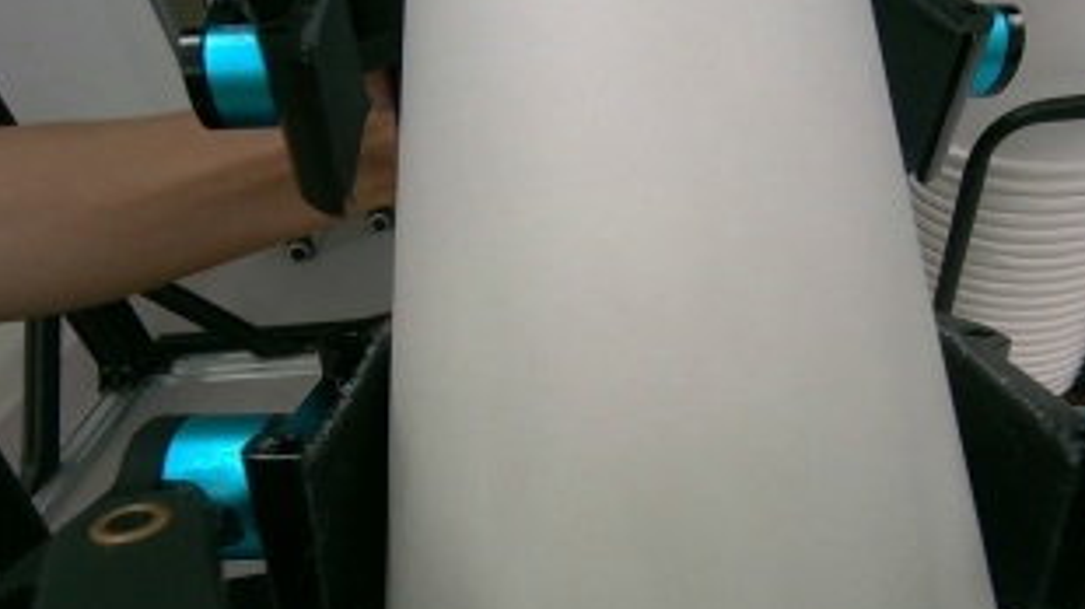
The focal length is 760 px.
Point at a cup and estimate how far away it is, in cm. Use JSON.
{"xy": [677, 337], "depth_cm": 7.2}
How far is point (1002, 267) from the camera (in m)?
0.248
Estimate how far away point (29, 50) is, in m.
2.258
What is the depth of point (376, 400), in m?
0.092
